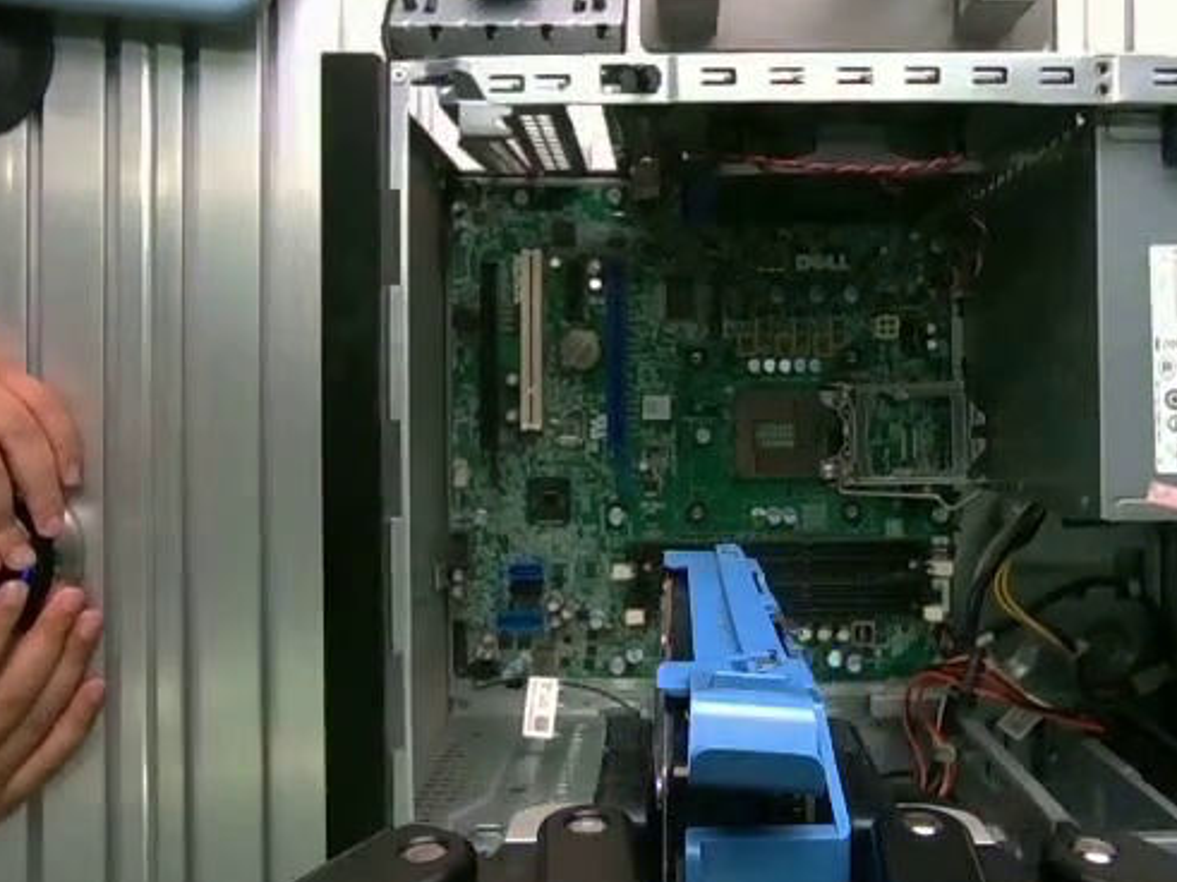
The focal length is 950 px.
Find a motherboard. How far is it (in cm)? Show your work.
Pixel: (674, 379)
Edges: (451, 431), (974, 431)
Span in pixels = 974 - 451 = 523 px
Real span ≈ 24.8 cm
Distance = focal length * real span / span in pixels = 950 * 24.8 / 523 = 45.0 cm
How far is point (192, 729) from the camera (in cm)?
47.7
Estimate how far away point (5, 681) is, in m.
0.44
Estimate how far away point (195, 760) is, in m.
0.48
